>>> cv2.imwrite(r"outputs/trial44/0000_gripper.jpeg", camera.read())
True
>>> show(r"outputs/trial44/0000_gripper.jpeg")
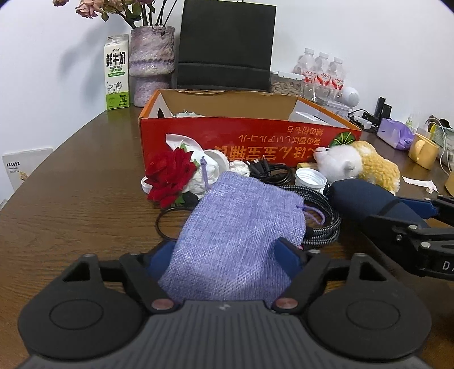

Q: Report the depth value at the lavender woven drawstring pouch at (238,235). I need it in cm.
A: 15.7 cm
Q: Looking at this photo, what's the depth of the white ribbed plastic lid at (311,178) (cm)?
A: 25.1 cm
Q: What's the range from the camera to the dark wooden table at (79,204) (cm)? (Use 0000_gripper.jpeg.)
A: 20.2 cm
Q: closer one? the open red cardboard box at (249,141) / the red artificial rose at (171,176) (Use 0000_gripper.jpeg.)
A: the red artificial rose
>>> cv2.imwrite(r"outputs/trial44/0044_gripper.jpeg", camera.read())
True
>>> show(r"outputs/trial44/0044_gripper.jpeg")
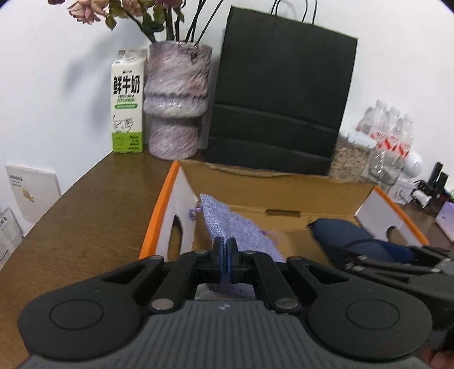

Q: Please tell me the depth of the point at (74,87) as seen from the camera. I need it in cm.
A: 45.4 cm
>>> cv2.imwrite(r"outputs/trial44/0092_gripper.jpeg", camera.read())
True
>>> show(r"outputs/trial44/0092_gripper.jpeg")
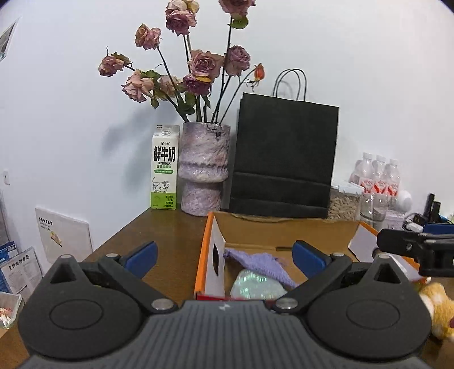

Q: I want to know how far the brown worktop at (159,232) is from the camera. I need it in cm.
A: 44.3 cm
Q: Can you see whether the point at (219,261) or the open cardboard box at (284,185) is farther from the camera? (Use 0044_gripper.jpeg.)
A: the open cardboard box at (284,185)
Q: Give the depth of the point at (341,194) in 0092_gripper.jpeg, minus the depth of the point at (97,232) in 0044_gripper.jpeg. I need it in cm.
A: 27.7 cm
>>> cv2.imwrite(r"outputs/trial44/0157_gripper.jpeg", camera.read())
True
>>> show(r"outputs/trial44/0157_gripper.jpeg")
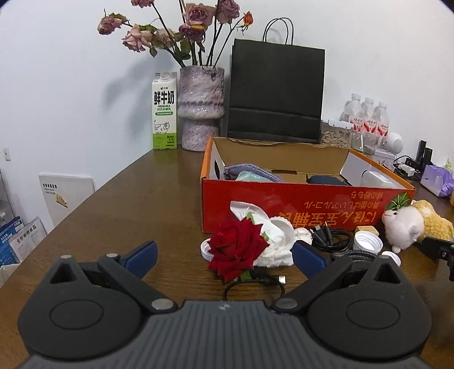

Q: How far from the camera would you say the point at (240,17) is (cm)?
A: 51.4 cm
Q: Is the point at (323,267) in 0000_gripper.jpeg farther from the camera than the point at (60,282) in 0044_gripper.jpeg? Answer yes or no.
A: no
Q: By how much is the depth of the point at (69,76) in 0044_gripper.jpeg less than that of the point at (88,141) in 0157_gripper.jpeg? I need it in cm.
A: 29.7 cm
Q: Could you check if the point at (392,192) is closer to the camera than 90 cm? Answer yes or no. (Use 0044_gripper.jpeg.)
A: yes
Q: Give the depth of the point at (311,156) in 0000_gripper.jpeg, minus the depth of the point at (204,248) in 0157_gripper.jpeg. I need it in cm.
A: 7.8 cm
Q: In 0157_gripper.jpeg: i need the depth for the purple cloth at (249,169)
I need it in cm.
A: 29.4 cm
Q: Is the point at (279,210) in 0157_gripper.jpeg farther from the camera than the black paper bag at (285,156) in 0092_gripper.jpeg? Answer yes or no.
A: no
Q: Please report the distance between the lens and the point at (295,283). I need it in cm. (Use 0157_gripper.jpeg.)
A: 18.6 cm
